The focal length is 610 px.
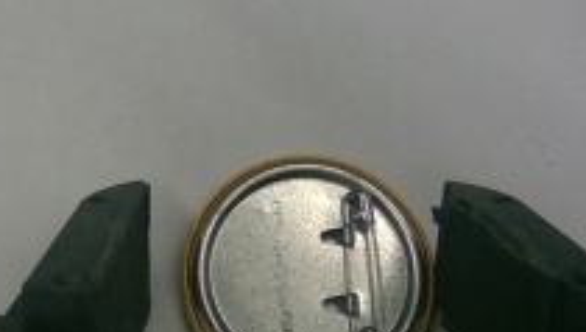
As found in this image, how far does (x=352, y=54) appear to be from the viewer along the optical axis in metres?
0.129

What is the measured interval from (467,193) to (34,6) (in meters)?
0.098

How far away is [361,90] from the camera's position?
12.6cm

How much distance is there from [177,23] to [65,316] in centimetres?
8.2

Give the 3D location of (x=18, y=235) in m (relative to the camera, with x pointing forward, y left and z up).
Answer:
(0.109, 0.052, -0.013)

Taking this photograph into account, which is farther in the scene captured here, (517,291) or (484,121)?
(484,121)

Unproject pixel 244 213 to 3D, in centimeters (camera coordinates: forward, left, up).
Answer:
(11.2, 0.9, -0.9)

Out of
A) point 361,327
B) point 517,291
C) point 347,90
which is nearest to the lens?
point 517,291

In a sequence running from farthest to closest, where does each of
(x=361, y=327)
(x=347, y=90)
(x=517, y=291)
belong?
(x=347, y=90)
(x=361, y=327)
(x=517, y=291)

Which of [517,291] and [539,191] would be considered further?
[539,191]

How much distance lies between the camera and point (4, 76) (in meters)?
0.122

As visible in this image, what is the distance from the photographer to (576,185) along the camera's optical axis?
0.397 feet

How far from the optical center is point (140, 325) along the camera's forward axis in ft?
0.307

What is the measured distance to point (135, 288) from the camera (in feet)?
0.271

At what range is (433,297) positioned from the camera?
10.9 centimetres

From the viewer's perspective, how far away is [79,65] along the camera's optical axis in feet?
0.406

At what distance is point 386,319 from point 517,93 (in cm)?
5.5

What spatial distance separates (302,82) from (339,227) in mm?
32

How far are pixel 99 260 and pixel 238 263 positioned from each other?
0.141 feet

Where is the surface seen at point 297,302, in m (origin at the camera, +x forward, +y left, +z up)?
(0.106, 0.000, -0.024)

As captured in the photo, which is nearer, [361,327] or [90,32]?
[361,327]

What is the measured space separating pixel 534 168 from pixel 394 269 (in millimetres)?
36

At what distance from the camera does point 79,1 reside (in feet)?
0.426
